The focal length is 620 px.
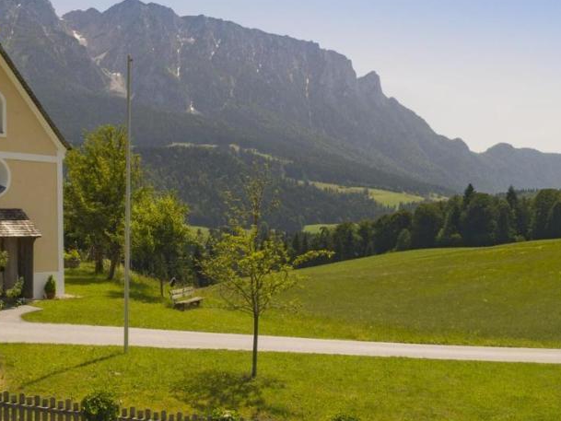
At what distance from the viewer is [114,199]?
43768 millimetres

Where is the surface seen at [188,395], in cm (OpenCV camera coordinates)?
(-264, 532, 1801)

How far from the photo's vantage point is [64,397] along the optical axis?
17348 millimetres

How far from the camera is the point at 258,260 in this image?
2026 centimetres

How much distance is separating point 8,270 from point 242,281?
15470 millimetres

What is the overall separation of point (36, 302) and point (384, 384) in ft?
62.2

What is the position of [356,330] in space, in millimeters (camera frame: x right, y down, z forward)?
(3751, 5929, 30868)

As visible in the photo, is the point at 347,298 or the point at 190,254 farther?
the point at 347,298

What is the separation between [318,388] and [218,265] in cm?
500

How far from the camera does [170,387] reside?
61.1 ft

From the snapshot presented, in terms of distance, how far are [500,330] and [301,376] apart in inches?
771

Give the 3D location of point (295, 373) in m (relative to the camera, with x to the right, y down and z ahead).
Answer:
(0.49, 5.35, 20.52)

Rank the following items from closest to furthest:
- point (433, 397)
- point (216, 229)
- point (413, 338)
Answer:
point (433, 397) < point (216, 229) < point (413, 338)

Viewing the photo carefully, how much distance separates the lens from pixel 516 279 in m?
54.0

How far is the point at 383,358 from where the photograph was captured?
910 inches

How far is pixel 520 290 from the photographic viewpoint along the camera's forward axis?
50077 mm

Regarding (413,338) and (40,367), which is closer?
(40,367)

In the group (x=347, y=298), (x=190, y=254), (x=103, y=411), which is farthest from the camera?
(x=347, y=298)

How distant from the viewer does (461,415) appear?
57.3 feet

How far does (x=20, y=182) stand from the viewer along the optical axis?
30369 millimetres

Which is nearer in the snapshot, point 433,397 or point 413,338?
point 433,397

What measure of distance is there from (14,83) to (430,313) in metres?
30.5

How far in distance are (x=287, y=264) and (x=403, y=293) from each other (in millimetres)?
36213
